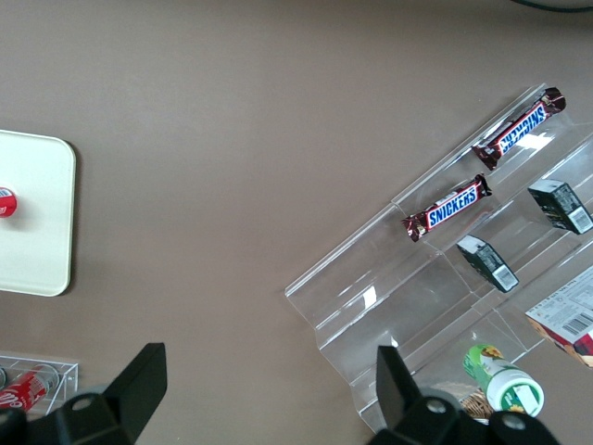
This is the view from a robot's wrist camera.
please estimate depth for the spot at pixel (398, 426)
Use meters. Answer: 0.09 meters
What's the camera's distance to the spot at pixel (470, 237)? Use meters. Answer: 0.51 meters
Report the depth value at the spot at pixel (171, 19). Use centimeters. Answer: 56 centimeters
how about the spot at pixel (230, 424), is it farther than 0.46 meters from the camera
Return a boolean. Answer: true
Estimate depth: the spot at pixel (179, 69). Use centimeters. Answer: 57 centimeters
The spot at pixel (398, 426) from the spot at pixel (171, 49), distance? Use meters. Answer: 0.61 meters
